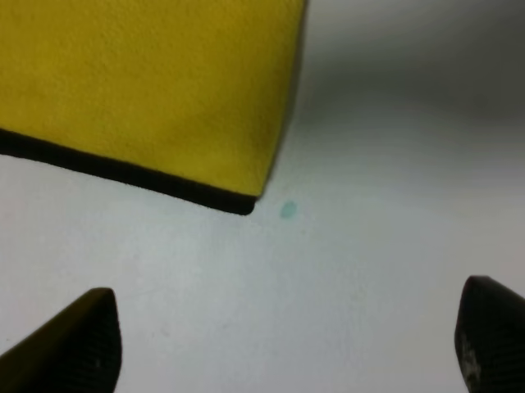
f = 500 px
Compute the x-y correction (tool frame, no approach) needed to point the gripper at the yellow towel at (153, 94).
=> 5.0 cm left / 3.4 cm up
